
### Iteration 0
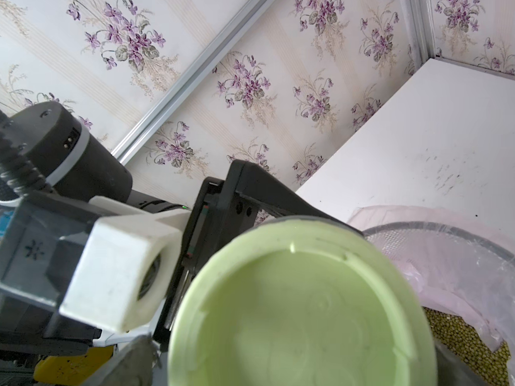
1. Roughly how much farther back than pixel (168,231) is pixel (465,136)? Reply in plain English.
The extra depth of pixel (465,136) over pixel (168,231) is 41.8 centimetres.
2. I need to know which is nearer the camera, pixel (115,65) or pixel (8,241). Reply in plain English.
Comparing pixel (115,65) with pixel (8,241), the nearer to the camera is pixel (8,241).
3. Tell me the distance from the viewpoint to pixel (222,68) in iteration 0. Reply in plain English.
From the look of it, pixel (222,68) in iteration 0 is 57.6 centimetres from the camera.

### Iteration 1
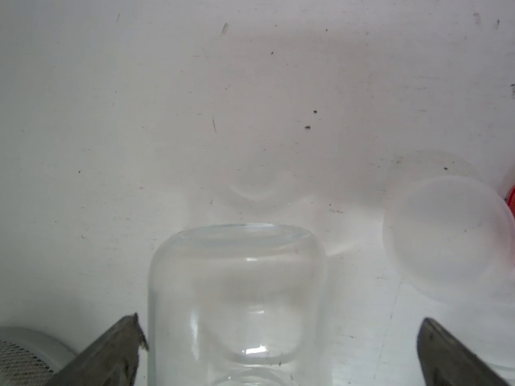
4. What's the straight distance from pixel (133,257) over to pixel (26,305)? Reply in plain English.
The real-world distance between pixel (133,257) and pixel (26,305) is approximately 8.9 centimetres.
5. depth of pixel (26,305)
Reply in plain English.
The camera is separated from pixel (26,305) by 21.2 centimetres.
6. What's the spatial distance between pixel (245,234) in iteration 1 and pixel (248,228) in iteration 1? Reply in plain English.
distance from pixel (245,234) in iteration 1 to pixel (248,228) in iteration 1 is roughly 0.4 centimetres
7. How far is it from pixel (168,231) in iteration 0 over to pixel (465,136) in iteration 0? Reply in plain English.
The segment joining pixel (168,231) in iteration 0 and pixel (465,136) in iteration 0 has a length of 64.5 centimetres.
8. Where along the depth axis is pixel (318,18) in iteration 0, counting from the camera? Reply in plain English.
From where the picture was taken, pixel (318,18) in iteration 0 is about 58.1 centimetres away.
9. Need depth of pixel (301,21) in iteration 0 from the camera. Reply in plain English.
From the lens, pixel (301,21) in iteration 0 is about 57.5 centimetres away.
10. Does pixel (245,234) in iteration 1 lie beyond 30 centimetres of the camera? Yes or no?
no
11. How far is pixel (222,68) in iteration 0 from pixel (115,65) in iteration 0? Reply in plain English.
The distance separating pixel (222,68) in iteration 0 and pixel (115,65) in iteration 0 is roughly 19.7 centimetres.
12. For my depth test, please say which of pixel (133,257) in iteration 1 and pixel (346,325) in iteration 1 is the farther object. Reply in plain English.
Checking pixel (133,257) in iteration 1 against pixel (346,325) in iteration 1, the farther from the camera turns out to be pixel (133,257) in iteration 1.
